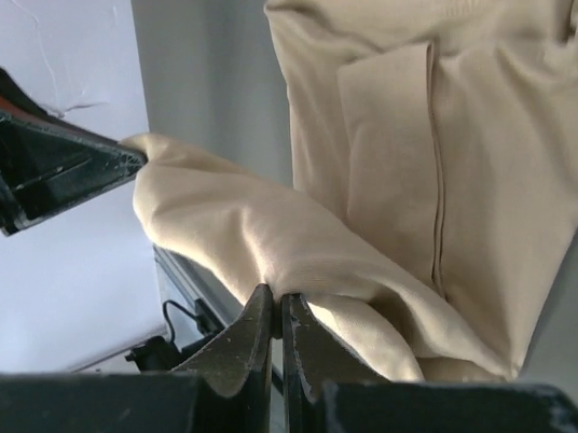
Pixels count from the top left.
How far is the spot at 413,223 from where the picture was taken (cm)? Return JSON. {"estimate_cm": 26.6}
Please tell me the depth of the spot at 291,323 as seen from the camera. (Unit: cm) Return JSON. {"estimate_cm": 10.2}
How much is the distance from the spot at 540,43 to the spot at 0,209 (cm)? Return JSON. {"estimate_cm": 29.8}
